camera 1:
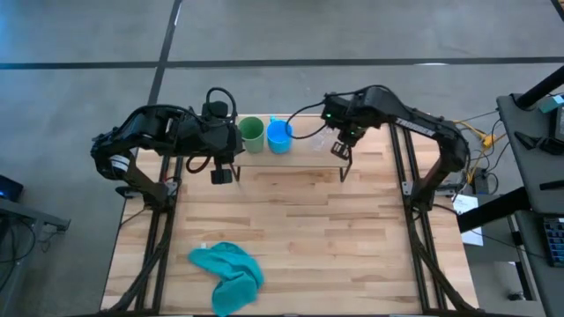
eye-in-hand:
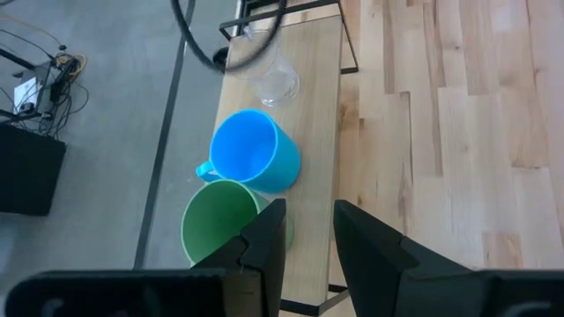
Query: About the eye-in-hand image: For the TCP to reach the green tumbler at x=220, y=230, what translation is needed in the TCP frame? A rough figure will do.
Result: 3in left / 5in down / 7in forward.
